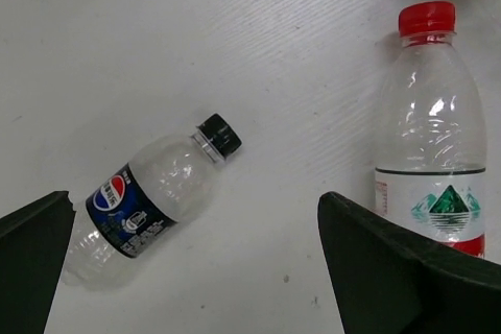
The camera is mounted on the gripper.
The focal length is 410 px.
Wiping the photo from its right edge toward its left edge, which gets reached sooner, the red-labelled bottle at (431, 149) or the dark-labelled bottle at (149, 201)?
The red-labelled bottle.
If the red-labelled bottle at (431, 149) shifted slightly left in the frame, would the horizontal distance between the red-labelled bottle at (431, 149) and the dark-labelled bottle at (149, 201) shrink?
Yes.
